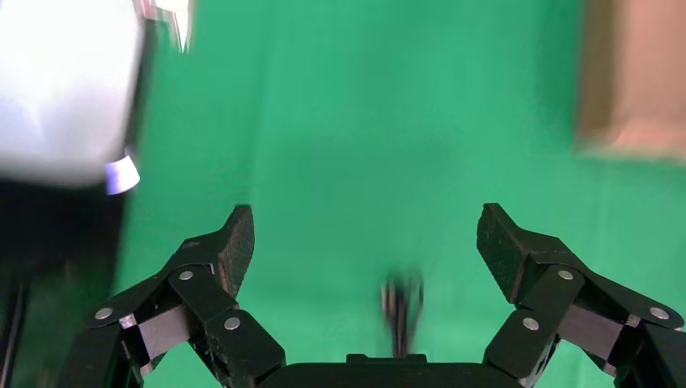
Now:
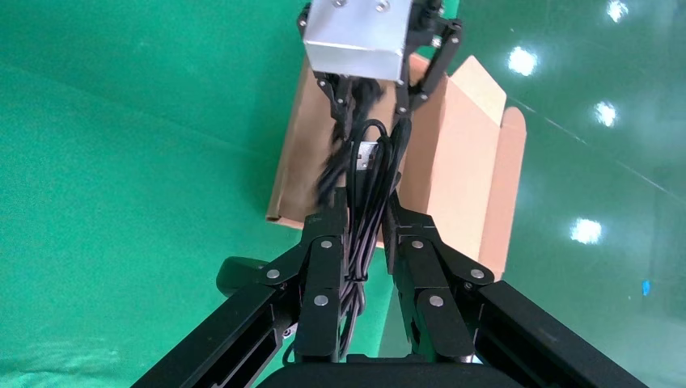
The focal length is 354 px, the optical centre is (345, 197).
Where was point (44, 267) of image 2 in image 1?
[376, 196]
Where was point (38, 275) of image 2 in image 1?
[374, 204]
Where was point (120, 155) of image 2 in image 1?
[420, 73]
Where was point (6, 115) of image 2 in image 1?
[323, 52]
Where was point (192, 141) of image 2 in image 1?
[482, 46]
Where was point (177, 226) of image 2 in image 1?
[484, 141]
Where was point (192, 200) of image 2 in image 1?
[493, 111]
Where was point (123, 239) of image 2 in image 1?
[437, 161]
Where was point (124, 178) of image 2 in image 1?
[427, 96]
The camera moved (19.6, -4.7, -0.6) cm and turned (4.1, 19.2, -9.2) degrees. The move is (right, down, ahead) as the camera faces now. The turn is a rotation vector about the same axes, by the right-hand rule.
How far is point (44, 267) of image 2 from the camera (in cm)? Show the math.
Match in image 1: (376, 196)
Lens distortion: small
Corrected for the turn = (376, 196) rotated by (-4.1, -19.2, 9.2) degrees = (253, 217)
Disparity in x = 253 − 44 = 209 px
Pixels from centre = 253 − 345 = -92 px
Depth = (focal length × move right − pixels from centre × move ahead) ÷ disparity = (354 × 19.6 − (-92) × (-0.6)) ÷ 209 = (6938.4 − 55.2) ÷ 209 = 6883.2 ÷ 209 = 32.9 cm
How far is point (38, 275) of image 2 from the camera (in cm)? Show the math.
Match in image 1: (374, 204)
Lens distortion: small
Corrected for the turn = (374, 204) rotated by (-4.1, -19.2, 9.2) degrees = (250, 225)
Disparity in x = 250 − 38 = 212 px
Pixels from centre = 250 − 345 = -95 px
Depth = (focal length × move right − pixels from centre × move ahead) ÷ disparity = (354 × 19.6 − (-95) × (-0.6)) ÷ 212 = (6938.4 − 57) ÷ 212 = 6881.4 ÷ 212 = 32.5 cm
